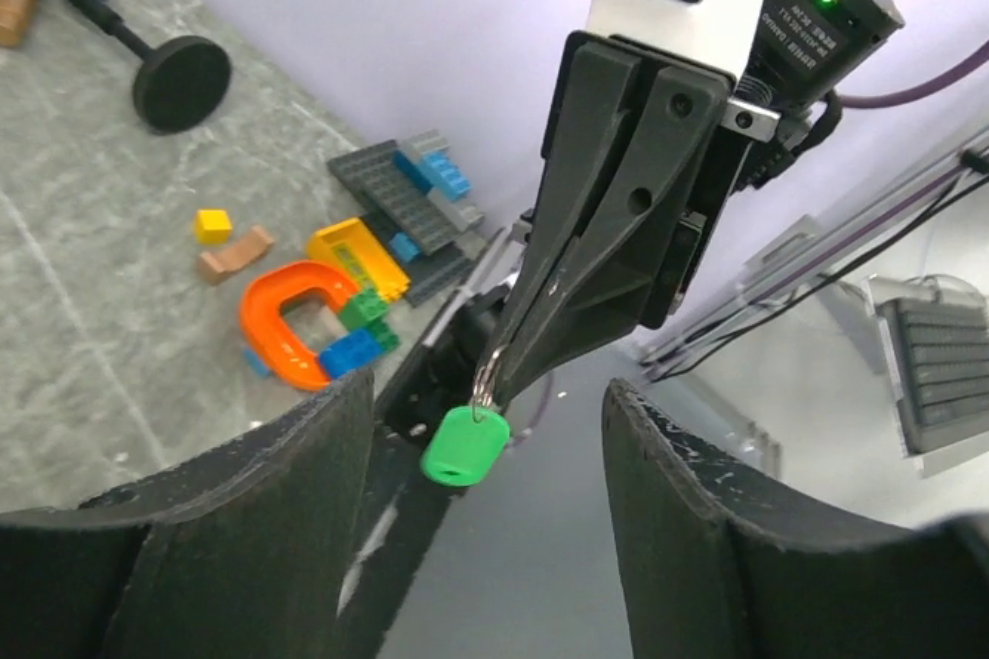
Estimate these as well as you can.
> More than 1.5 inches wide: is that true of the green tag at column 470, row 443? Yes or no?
no
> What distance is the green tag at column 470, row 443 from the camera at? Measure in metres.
0.21 metres, roughly.
